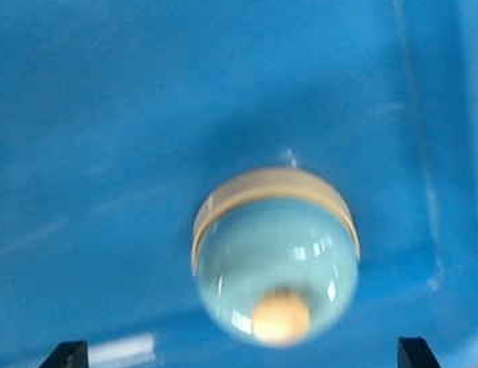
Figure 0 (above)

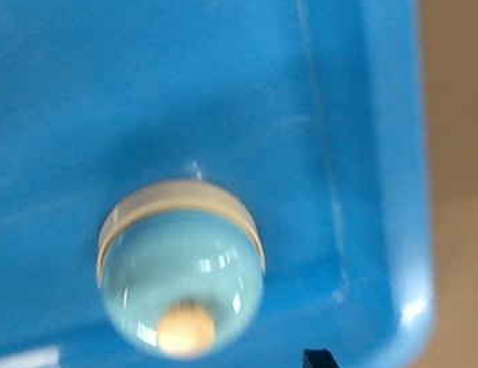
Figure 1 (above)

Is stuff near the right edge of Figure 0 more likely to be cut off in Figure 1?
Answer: no
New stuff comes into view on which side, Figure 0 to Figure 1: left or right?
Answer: right
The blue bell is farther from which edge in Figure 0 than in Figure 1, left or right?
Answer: left
